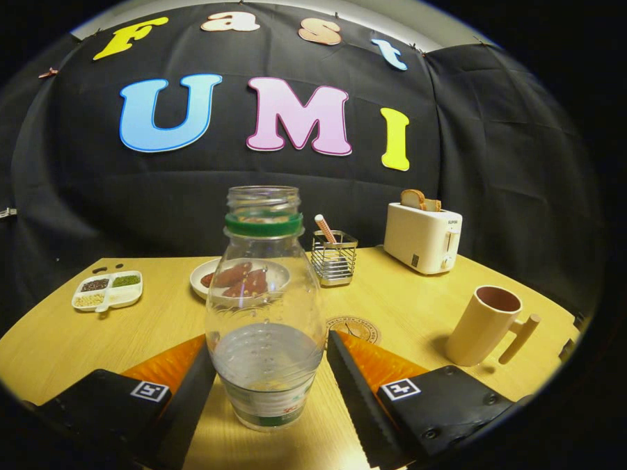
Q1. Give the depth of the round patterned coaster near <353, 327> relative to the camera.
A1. 30.2 cm

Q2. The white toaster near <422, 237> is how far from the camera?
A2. 51.2 cm

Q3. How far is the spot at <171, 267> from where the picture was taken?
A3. 46.4 cm

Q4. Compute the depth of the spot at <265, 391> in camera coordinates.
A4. 8.8 cm

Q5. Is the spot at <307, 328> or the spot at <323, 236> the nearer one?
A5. The spot at <307, 328>

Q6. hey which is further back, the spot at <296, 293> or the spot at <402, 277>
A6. The spot at <402, 277>

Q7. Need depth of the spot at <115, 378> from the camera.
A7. 4.9 cm

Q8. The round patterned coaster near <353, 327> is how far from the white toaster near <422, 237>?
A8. 32.8 cm

